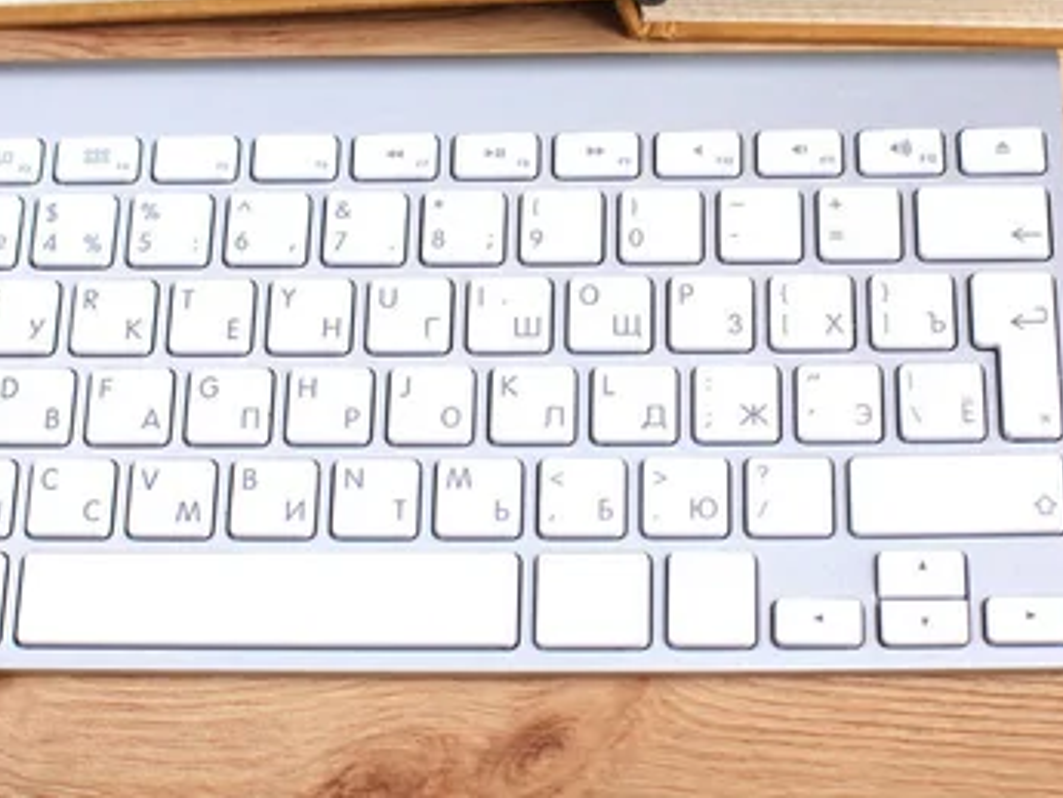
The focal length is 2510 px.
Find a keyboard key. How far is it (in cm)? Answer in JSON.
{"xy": [269, 602], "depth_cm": 46.7}
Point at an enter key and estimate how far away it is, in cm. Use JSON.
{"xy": [1021, 349], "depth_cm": 47.7}
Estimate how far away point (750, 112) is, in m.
0.499
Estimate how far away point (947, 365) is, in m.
0.477
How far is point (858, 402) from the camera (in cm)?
47.5
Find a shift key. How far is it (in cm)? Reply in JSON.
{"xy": [956, 494], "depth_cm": 46.8}
